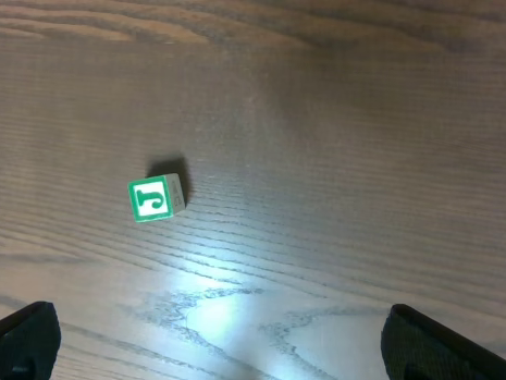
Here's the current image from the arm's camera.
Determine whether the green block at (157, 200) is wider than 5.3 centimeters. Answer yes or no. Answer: no
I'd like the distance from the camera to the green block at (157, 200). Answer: about 24.7 centimeters
